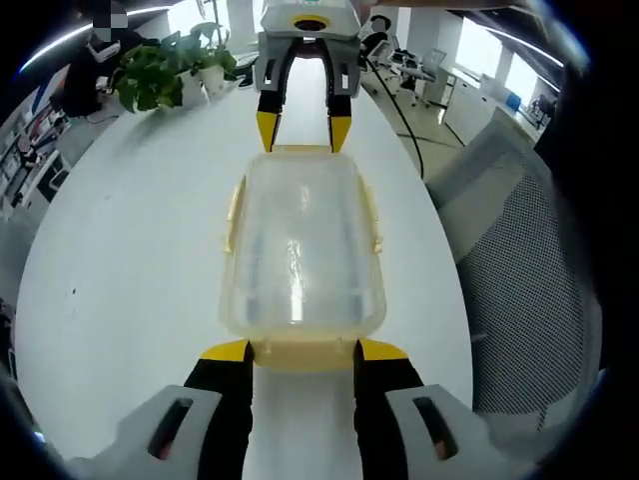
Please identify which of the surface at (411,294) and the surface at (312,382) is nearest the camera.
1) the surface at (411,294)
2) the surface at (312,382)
2)
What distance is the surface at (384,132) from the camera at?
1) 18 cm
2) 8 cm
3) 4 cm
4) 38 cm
4)
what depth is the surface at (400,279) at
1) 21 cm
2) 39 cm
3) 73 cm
1)
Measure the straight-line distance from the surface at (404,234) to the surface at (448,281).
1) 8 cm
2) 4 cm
1)
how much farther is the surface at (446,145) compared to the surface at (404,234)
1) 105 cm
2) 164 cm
2)
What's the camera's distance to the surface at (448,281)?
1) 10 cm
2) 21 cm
2)
